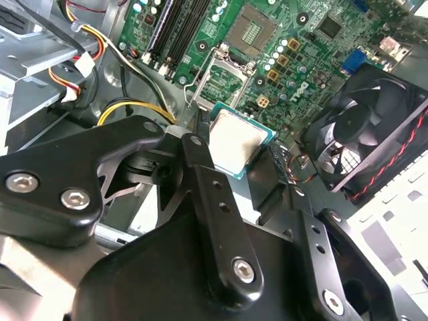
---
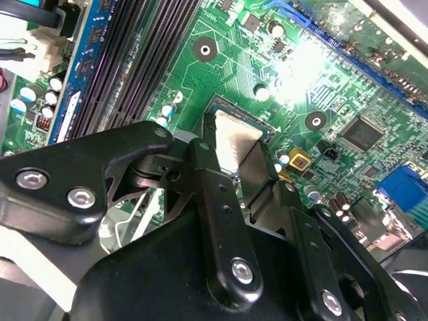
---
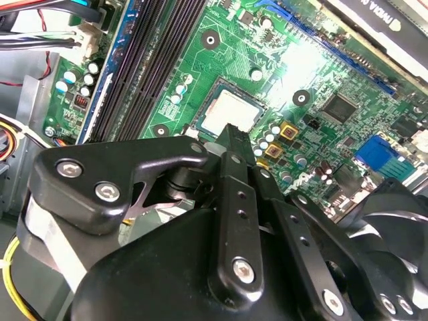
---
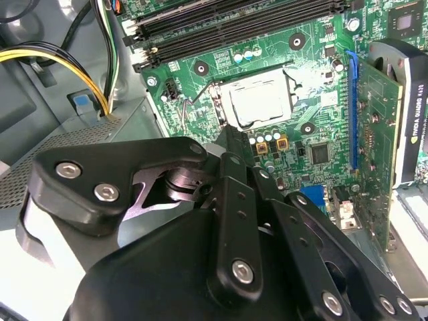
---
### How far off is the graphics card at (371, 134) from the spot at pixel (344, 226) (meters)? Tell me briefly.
Straight line: 0.110 m.

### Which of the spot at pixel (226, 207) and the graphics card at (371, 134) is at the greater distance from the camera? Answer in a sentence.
The graphics card at (371, 134) is further away.

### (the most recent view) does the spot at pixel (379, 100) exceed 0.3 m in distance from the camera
no

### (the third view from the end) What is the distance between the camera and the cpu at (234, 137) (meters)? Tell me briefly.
Looks like 0.153 m.

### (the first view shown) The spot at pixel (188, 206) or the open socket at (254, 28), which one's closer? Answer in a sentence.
Pretty sure it's the spot at pixel (188, 206).

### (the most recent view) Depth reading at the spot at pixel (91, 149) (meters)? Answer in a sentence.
I'd say 0.085 m.

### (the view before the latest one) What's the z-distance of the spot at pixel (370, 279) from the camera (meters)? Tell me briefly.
Estimated at 0.087 m.

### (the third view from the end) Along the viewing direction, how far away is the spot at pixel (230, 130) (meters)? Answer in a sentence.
It's about 0.150 m away.

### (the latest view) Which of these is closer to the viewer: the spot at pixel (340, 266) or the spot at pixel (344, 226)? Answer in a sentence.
The spot at pixel (340, 266) sits closer.

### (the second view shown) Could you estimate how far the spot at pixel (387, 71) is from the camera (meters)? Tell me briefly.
Depth: 0.106 m.

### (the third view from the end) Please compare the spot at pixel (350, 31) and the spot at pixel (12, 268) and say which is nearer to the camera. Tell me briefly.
Going with the spot at pixel (12, 268).

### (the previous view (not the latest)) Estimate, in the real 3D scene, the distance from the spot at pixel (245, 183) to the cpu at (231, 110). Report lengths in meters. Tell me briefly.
0.097 m

